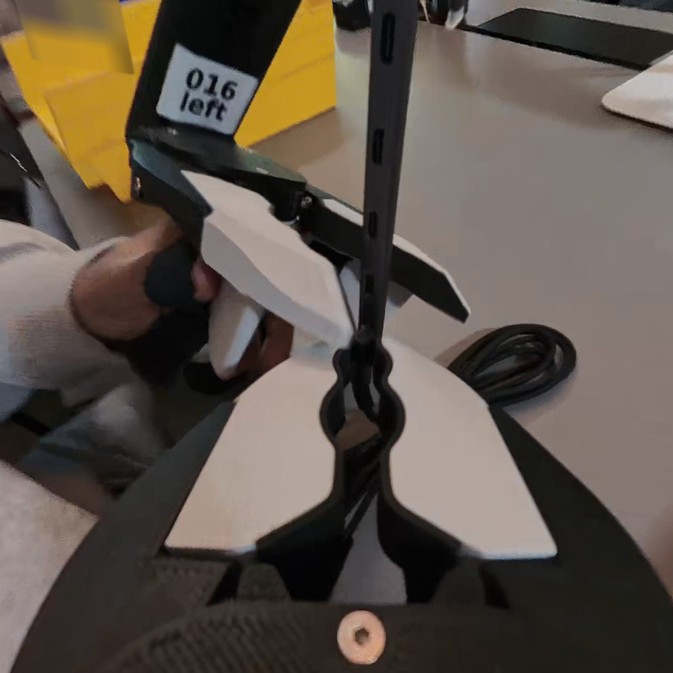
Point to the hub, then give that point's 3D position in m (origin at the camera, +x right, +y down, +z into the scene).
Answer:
(390, 93), at (0.012, -0.051, 0.087)

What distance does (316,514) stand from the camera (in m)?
0.069

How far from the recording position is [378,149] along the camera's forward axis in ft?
0.316

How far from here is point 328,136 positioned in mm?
449

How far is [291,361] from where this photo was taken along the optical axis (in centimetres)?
11.4

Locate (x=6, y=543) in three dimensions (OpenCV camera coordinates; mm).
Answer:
(-148, 95, 186)

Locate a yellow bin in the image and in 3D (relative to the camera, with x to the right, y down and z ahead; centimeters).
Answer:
[95,108], at (-19.4, -18.3, 35.5)

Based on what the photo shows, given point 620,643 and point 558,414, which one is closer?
point 620,643

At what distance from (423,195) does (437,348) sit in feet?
0.553

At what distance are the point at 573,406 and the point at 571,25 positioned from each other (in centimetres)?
60.0

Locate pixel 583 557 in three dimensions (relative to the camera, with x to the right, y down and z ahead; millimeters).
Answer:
(40, 36, 59)

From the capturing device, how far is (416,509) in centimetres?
6.8

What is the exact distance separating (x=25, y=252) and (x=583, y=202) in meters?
0.380

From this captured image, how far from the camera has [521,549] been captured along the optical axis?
6.1 centimetres

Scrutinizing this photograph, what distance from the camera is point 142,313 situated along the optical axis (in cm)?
19.5

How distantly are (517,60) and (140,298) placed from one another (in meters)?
0.550

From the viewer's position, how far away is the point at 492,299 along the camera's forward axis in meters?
0.261

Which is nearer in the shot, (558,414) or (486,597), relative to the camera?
(486,597)
